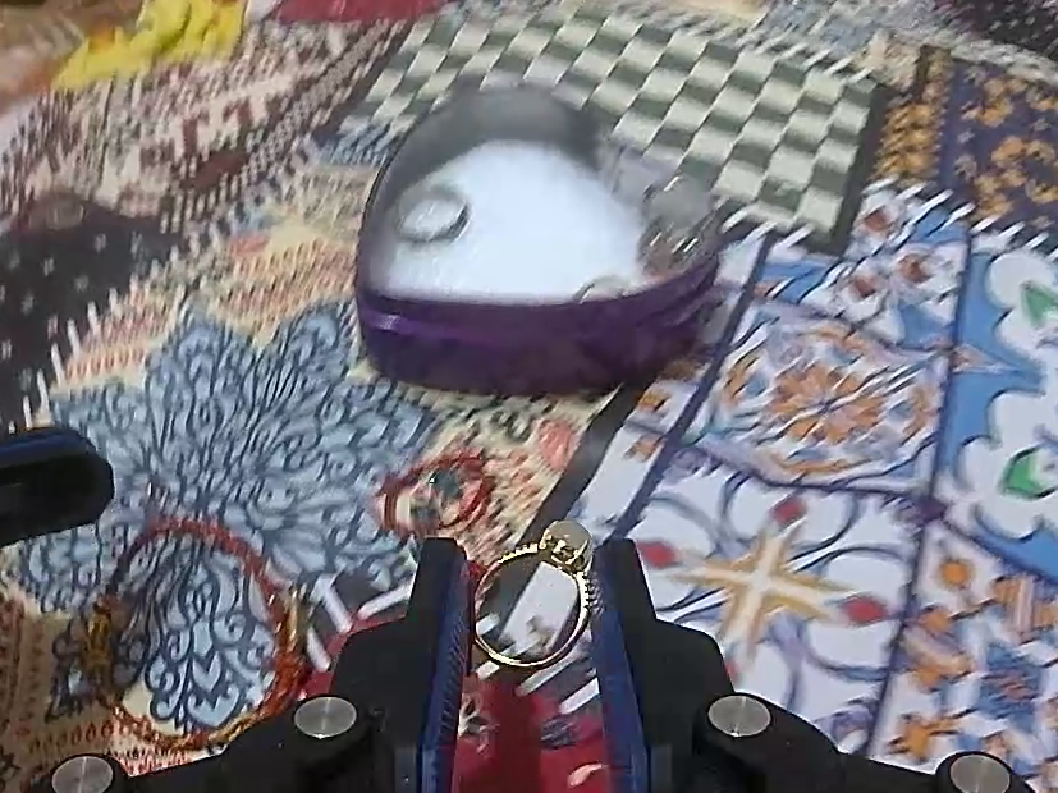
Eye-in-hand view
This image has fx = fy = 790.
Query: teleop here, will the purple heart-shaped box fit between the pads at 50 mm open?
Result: No
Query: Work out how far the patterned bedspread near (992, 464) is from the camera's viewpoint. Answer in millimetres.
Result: 178
